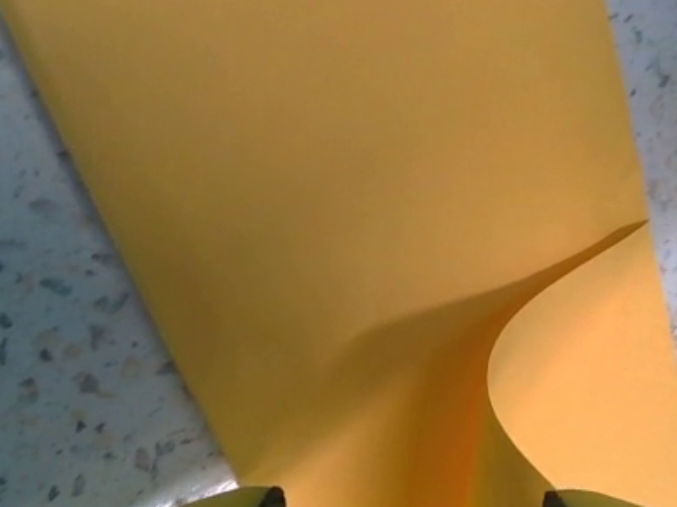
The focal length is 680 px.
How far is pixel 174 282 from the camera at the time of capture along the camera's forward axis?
0.103 metres

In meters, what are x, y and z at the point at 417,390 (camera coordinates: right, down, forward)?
(0.014, 0.025, 0.122)

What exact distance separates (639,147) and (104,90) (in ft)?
0.337

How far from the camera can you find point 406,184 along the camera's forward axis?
11.6 centimetres

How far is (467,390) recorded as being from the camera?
0.415ft

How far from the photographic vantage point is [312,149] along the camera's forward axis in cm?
10.9

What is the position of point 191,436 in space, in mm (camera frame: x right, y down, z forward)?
(-22, 28, 106)

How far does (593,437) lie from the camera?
0.465 ft

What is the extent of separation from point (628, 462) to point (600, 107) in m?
0.079

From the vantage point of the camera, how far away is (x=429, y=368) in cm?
12.2

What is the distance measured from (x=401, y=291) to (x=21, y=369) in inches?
2.32

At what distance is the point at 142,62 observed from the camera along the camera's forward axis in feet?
0.319

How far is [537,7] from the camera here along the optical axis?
12.3 cm

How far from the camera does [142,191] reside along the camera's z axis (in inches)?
3.91

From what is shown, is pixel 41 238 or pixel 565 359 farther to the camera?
pixel 565 359

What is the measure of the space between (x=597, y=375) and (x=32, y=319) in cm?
10.7

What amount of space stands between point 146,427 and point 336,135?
5.3 cm

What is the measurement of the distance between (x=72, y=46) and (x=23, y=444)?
5.5cm

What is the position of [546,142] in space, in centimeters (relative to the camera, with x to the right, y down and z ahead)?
(4.0, -2.1, 12.7)

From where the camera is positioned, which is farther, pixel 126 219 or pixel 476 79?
pixel 476 79

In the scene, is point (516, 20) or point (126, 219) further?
point (516, 20)
